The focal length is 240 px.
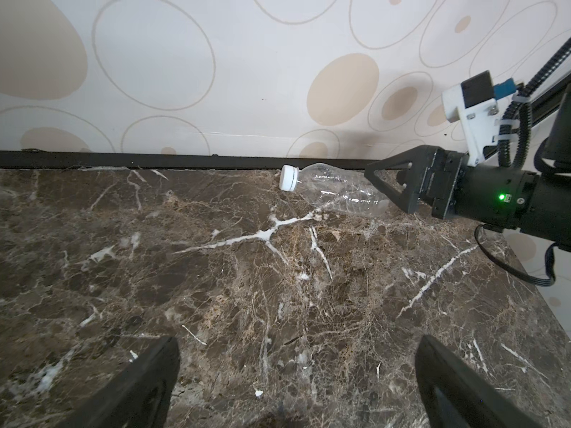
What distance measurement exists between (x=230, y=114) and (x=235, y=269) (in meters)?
0.183

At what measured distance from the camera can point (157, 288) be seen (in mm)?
235

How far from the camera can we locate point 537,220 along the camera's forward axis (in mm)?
203

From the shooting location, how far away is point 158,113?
11.28 inches

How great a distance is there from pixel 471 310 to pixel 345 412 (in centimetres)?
25.4

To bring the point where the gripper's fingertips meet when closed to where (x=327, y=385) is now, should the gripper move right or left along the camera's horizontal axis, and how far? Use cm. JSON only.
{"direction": "right", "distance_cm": 3.9}

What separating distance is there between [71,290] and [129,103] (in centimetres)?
18.3

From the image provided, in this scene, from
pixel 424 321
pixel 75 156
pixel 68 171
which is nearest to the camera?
pixel 68 171

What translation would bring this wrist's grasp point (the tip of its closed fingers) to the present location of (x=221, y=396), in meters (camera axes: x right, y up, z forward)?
(-0.059, -0.098, 0.118)

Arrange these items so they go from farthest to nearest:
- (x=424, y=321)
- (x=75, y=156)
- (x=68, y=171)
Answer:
(x=424, y=321)
(x=75, y=156)
(x=68, y=171)

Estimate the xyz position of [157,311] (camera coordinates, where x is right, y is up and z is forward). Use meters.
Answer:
(-0.117, -0.084, 0.226)

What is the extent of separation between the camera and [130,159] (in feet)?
1.004

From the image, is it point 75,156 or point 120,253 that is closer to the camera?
point 120,253

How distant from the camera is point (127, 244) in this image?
0.802 feet

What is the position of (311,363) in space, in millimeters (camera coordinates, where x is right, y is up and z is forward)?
(27, -145, 246)

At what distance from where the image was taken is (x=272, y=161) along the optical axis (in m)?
0.379

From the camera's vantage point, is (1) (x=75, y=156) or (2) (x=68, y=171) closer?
(2) (x=68, y=171)

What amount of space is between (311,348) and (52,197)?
0.294m

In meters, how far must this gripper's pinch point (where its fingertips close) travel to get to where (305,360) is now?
0.177

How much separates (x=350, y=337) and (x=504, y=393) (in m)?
0.231

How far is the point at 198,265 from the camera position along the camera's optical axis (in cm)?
25.6

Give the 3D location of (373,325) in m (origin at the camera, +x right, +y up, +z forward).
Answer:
(0.108, -0.128, 0.287)

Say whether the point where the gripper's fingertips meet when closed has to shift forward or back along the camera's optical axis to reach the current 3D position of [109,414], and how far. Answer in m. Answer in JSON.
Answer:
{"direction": "back", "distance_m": 0.031}

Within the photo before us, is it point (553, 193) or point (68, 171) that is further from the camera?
point (68, 171)

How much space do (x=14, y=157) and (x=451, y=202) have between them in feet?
1.502

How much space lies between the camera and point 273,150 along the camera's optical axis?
14.92 inches

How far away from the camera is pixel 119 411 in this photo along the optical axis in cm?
6.5
